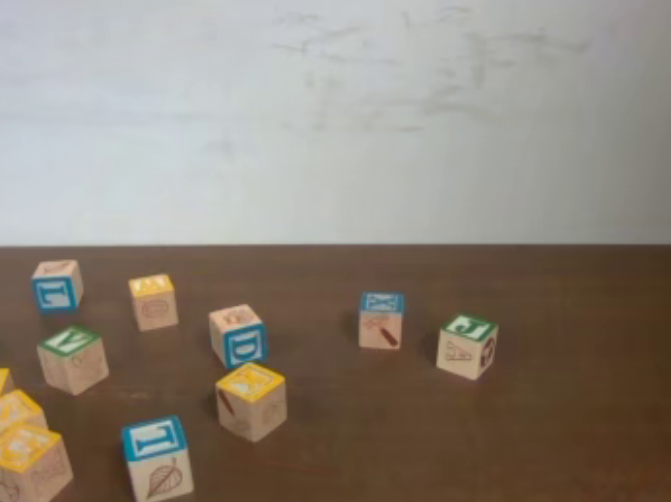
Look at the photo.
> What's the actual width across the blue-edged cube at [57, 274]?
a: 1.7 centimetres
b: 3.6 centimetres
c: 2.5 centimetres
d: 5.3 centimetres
b
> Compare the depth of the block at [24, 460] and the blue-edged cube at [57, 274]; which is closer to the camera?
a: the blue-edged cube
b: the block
b
